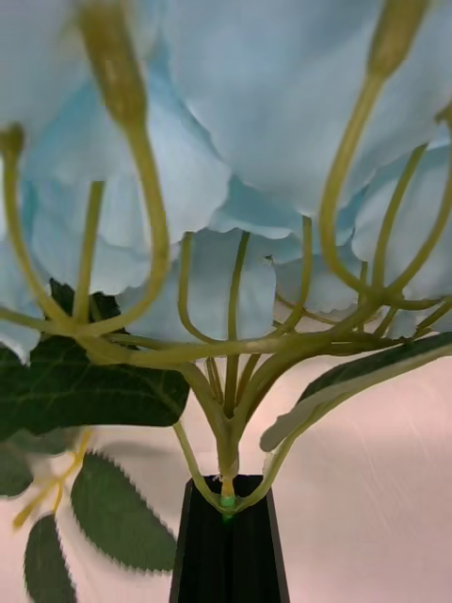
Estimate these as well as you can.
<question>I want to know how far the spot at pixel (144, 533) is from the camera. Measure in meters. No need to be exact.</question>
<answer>0.12</answer>
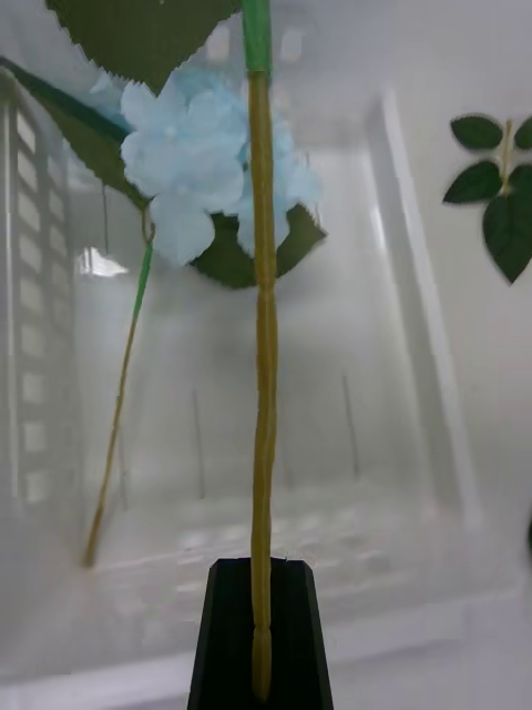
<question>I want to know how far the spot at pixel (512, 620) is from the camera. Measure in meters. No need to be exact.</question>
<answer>0.30</answer>
